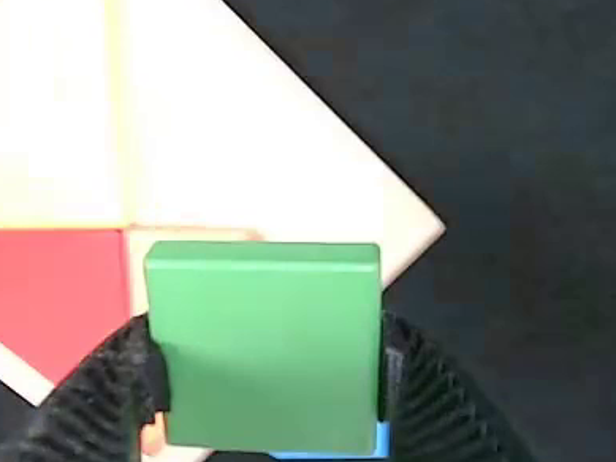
estimated width of the green square: 1.4 inches
nearer item, the green square vs the red triangle: The green square
